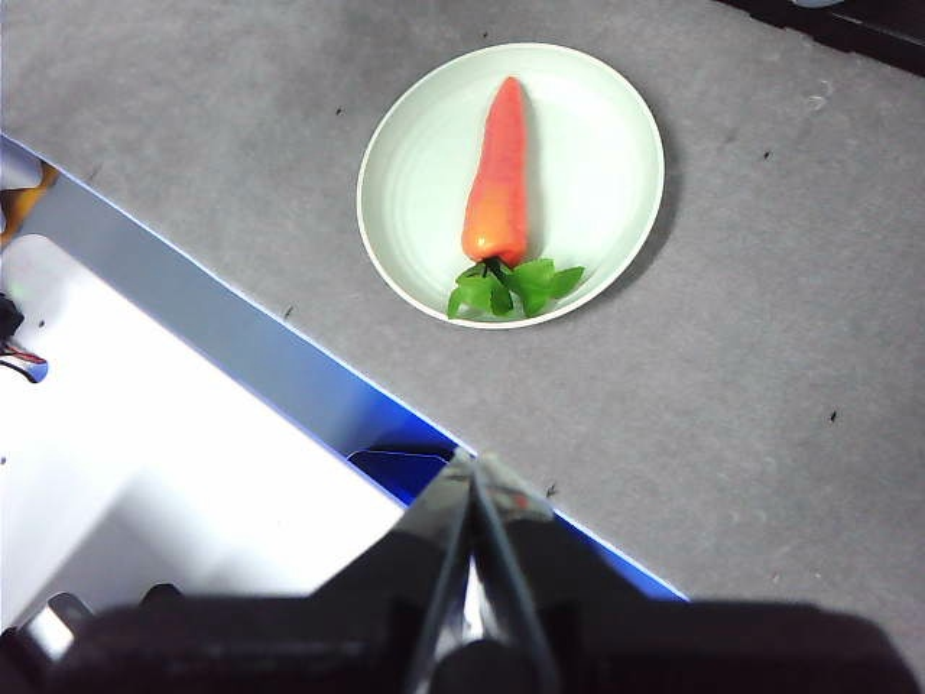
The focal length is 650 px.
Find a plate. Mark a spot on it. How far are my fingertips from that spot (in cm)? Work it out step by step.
Where the fingertips would meet: at (473, 470), depth ~ 13.4 cm
Plate: at (596, 159), depth ~ 42.8 cm
Ahead = object depth - fingertip depth = 42.8 - 13.4 = 29.4 cm
Right of the fingertips ~ 8.0 cm
Down from the fingertips ~ -14.7 cm
Straight-line distance = sqrt(ahead**2 + right**2 + down**2) = sqrt(29.4**2 + 8.0**2 + (-14.7)**2) = 33.8 cm
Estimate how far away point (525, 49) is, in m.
0.437
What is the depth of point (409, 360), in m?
0.427
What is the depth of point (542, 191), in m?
0.433
